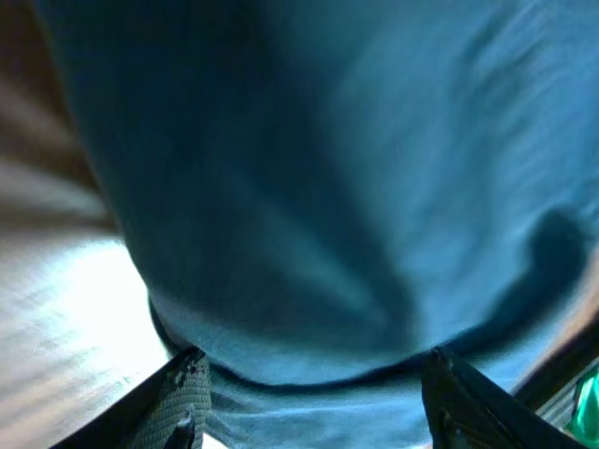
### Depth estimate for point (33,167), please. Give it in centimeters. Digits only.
9.9

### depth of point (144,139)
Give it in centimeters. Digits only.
10.2

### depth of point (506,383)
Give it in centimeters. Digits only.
26.7

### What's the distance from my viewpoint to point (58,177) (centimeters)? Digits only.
10.2

